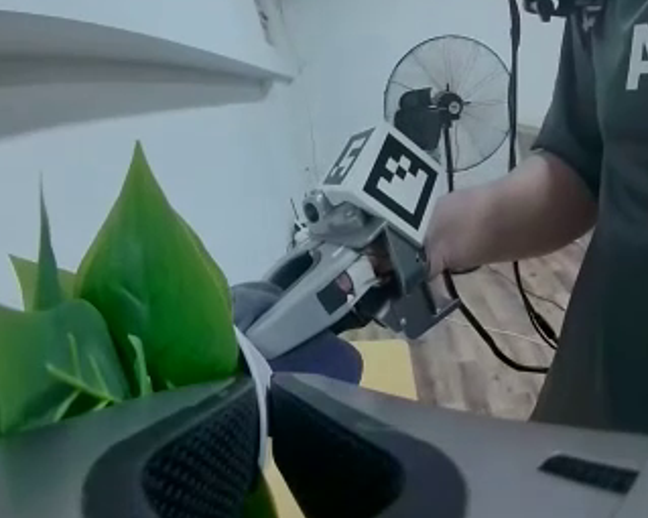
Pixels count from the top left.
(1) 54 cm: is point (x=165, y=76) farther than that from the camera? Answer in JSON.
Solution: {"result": true}
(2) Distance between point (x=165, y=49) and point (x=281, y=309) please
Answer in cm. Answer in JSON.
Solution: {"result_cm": 89.8}
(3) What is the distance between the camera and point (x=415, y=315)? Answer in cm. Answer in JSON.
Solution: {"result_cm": 25.1}
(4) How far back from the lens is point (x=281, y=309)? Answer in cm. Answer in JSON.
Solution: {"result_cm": 19.8}
